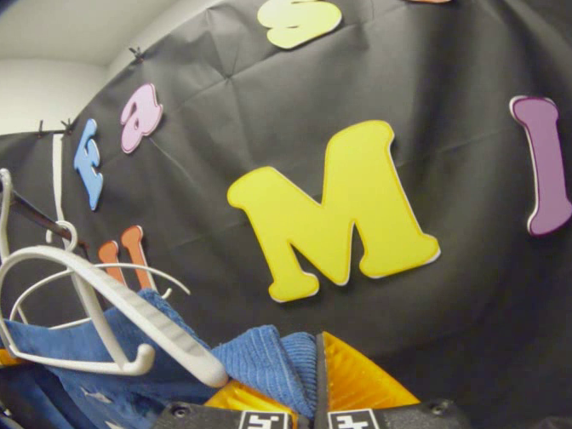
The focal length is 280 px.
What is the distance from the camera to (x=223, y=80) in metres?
0.59

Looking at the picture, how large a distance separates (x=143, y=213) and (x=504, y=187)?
0.85 metres

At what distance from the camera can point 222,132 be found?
593 millimetres

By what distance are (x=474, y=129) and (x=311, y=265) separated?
1.382ft

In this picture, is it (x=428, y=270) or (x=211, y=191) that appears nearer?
(x=428, y=270)

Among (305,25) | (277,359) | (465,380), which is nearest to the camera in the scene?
(277,359)

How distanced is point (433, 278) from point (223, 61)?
745mm

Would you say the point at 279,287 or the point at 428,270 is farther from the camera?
the point at 279,287

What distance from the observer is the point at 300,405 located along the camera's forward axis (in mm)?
67

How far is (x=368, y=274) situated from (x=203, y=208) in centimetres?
39.3

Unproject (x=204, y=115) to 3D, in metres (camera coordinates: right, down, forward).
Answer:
(-0.204, -0.279, 0.615)

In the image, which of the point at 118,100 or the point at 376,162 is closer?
the point at 376,162

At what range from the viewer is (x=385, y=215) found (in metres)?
0.44

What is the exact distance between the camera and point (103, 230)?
0.79 meters

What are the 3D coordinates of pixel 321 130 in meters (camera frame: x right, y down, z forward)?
(0.065, -0.183, 0.496)

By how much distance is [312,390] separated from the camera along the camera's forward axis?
0.256ft

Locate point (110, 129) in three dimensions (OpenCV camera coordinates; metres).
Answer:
(-0.624, -0.343, 0.771)

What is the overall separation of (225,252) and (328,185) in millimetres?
280

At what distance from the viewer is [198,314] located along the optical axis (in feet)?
2.06

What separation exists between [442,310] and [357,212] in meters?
0.26

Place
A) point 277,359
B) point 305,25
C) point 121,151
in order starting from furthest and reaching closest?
point 121,151, point 305,25, point 277,359

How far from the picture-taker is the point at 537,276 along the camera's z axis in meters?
0.32

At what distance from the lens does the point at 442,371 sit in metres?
0.41
